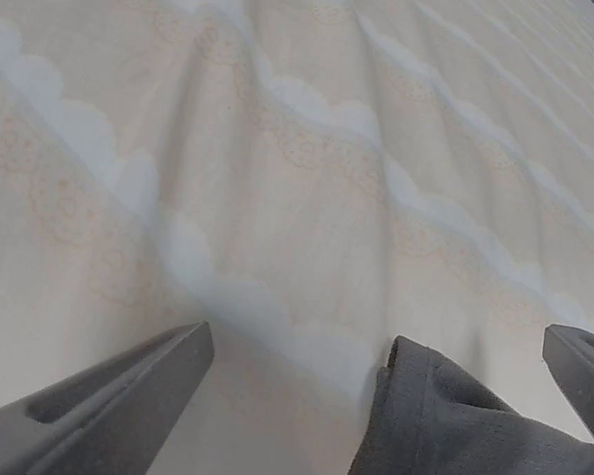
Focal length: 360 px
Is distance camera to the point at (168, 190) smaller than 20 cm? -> Yes.
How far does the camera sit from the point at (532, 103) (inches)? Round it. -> Approx. 8 in.
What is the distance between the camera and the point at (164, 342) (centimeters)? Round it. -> Approx. 9 cm.
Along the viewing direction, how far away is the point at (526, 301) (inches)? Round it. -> Approx. 6 in.
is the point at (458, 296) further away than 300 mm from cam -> No.
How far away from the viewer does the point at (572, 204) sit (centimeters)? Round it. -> Approx. 18 cm.
